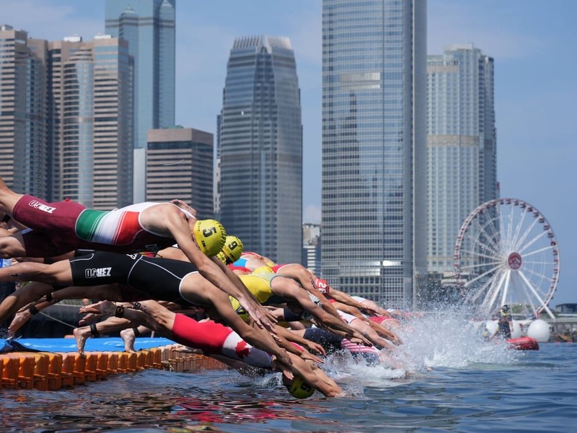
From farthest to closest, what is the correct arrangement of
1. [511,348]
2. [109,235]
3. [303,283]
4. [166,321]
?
[511,348] > [303,283] > [166,321] > [109,235]

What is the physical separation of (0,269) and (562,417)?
20.9 ft

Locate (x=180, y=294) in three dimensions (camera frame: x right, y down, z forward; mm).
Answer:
(-1160, 831, 10166)

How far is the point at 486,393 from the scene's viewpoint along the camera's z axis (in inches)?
509

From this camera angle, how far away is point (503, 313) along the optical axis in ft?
222

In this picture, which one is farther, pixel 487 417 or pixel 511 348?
pixel 511 348

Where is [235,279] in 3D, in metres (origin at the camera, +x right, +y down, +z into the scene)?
(-0.56, 0.66, 9.91)

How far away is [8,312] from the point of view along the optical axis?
1072 centimetres

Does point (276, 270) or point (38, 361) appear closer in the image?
point (38, 361)

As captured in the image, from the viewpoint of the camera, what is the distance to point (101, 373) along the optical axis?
47.3 ft

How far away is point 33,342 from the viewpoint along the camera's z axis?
47.8 ft

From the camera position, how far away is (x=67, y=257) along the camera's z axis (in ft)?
37.1

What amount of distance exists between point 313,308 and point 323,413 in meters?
3.53

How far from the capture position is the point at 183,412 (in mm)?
9484

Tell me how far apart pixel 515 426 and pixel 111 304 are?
5.29 metres

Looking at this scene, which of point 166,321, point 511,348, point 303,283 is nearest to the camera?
point 166,321

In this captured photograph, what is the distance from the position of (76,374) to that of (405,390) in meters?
4.58

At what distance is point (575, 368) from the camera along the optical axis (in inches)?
866

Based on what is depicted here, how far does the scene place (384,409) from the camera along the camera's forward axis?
1027 centimetres

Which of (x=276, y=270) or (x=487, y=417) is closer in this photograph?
(x=487, y=417)

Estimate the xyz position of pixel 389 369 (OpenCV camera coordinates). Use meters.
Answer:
(1.66, 2.51, 15.68)

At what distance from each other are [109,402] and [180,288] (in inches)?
60.8

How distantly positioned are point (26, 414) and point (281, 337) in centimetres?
290
